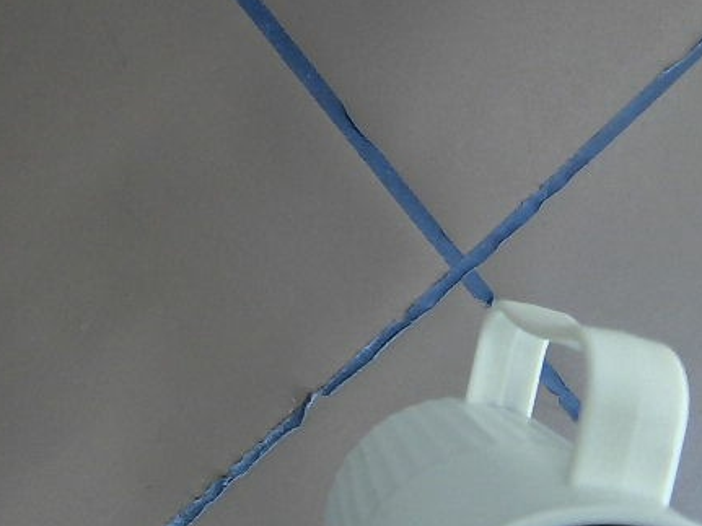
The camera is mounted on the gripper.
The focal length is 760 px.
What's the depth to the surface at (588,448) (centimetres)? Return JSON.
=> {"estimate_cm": 18.3}
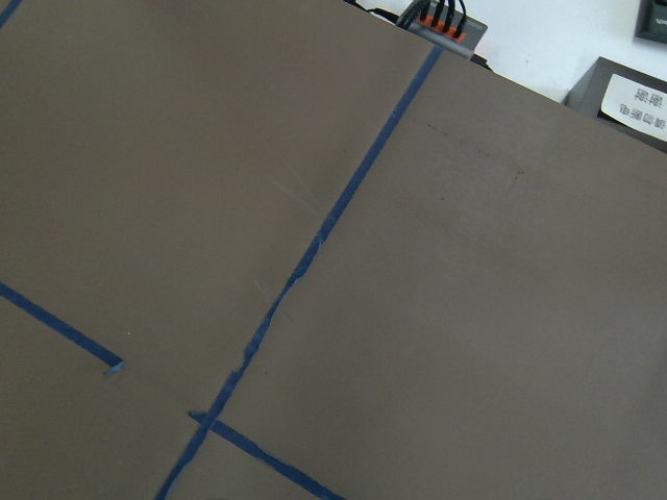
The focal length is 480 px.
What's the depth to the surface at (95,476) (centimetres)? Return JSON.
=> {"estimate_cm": 39.2}
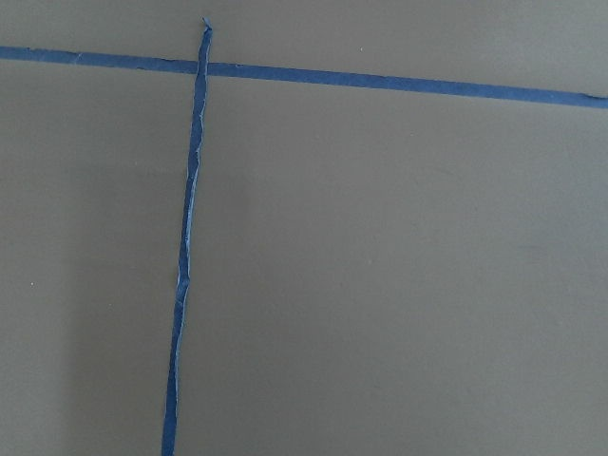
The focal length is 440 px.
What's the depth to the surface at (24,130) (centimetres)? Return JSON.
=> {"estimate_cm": 34.1}
